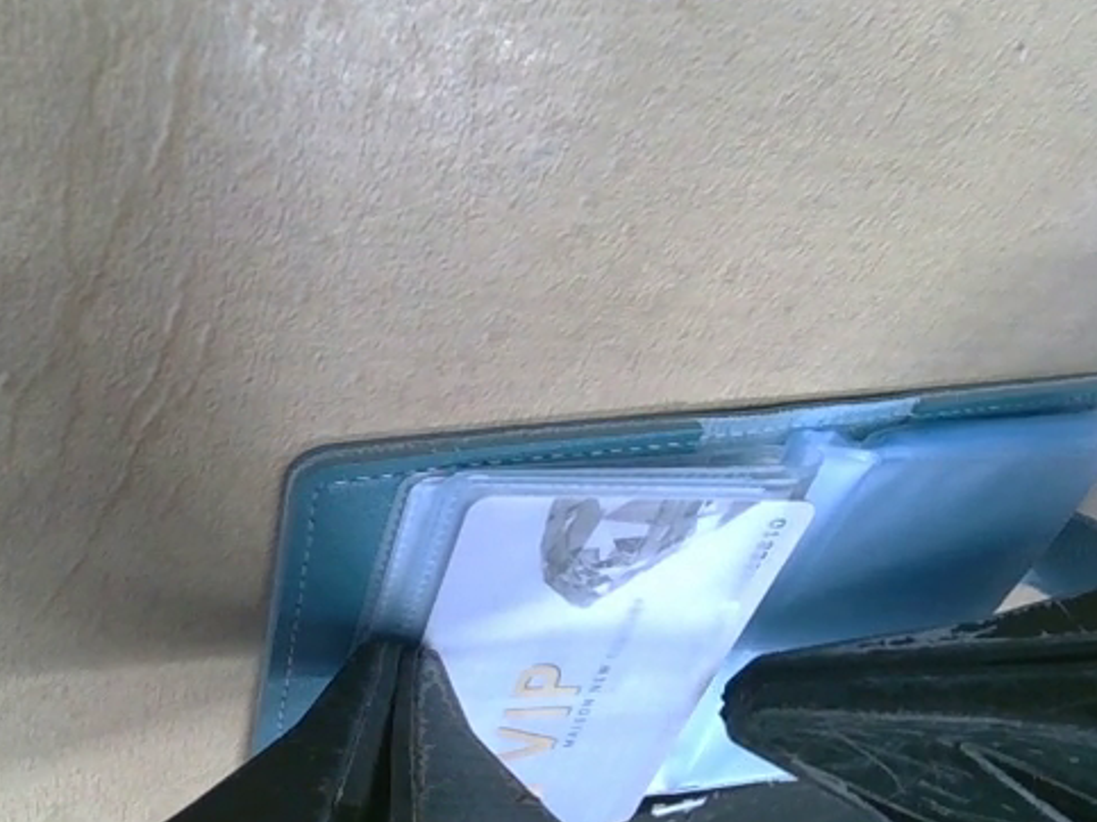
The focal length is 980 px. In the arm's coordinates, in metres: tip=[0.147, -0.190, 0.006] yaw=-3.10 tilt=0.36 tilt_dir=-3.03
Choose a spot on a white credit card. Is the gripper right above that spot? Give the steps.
White credit card: pixel (607, 630)
Where the gripper would land: (385, 633)
Gap right in the image ≈ 0.032 m
Gap up in the image ≈ 0.001 m
Image right, in the arm's axes = (cos(yaw), sin(yaw)) = (cos(-3.10), sin(-3.10)) = (-0.999, -0.042)
Image up, in the arm's axes = (-sin(yaw), cos(yaw)) = (0.042, -0.999)
Move = gap right × image right + gap up × image up = 0.032 × (-0.999, -0.042) + 0.001 × (0.042, -0.999) = (-0.032, -0.002) m
Target = tip + move = (0.147, -0.190) + (-0.032, -0.002) = (0.115, -0.192) m
Distance to move = √((-0.032)² + (-0.002)²) = 0.032 m
Lined up (within 0.02 m)? 0.032 ≥ 0.02, so no
